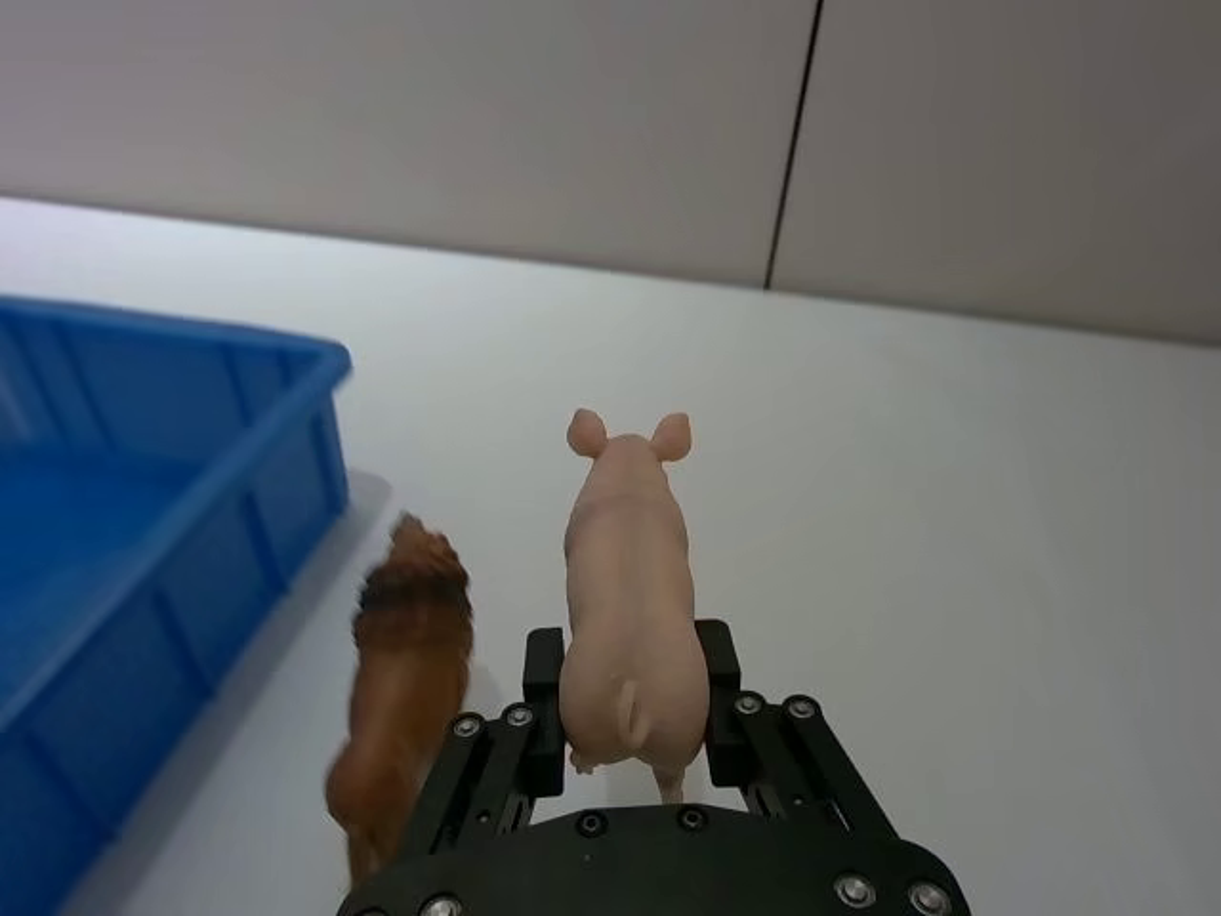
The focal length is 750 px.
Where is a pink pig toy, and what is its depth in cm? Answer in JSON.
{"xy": [634, 676], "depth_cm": 14.6}
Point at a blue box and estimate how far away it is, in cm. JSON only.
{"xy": [180, 573], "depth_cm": 21.6}
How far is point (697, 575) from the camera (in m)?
0.308
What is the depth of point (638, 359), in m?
0.438
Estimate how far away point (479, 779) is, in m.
0.139
